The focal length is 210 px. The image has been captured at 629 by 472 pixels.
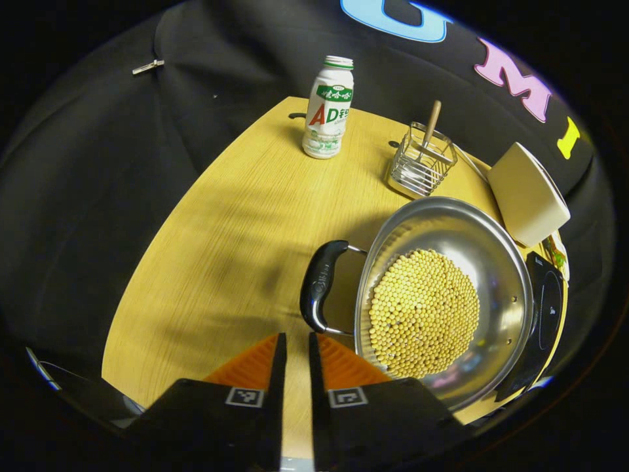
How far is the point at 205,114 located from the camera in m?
0.488

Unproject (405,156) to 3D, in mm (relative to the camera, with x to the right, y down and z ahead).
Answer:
(130, -127, 260)

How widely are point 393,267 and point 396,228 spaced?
2.05 inches

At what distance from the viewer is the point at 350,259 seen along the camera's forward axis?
0.760ft

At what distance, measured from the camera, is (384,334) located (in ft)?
0.613

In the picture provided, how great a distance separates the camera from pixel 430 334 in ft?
0.627

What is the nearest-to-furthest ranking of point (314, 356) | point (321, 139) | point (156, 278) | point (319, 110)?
point (314, 356) < point (156, 278) < point (319, 110) < point (321, 139)

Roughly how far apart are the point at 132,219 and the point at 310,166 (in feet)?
1.782

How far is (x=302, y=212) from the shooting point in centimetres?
25.5

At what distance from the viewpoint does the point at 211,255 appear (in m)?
0.203

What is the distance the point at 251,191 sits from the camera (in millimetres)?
259

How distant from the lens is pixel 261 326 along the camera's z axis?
0.574 feet

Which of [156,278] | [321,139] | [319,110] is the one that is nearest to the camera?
[156,278]

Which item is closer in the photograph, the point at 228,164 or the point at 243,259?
the point at 243,259

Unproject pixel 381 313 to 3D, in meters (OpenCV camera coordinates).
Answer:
(0.070, 0.090, 0.197)

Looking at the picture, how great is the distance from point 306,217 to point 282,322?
137 millimetres

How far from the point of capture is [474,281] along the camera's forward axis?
0.768 ft

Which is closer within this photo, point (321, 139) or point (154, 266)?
point (154, 266)

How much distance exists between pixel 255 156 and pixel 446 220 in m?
0.290

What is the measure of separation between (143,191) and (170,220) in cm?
40.0

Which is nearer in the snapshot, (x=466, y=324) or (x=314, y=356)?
(x=314, y=356)

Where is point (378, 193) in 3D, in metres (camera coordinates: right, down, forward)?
(0.094, -0.071, 0.296)

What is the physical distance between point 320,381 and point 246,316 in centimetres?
12.1
